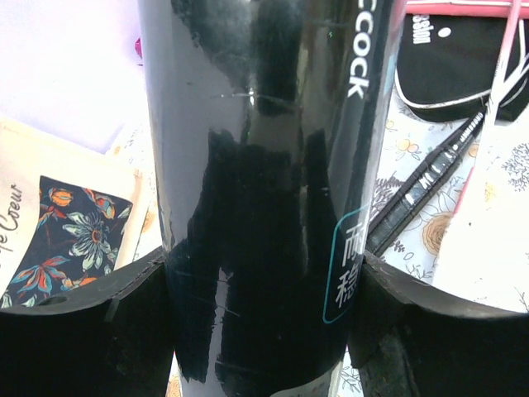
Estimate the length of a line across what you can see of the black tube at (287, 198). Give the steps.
Physical span ≈ 5.3 cm
Endpoints: (159, 198), (370, 198)
Apparent span = 370 - 159 = 211 px
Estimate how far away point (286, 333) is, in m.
0.08
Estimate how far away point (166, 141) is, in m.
0.07
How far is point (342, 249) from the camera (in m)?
0.08
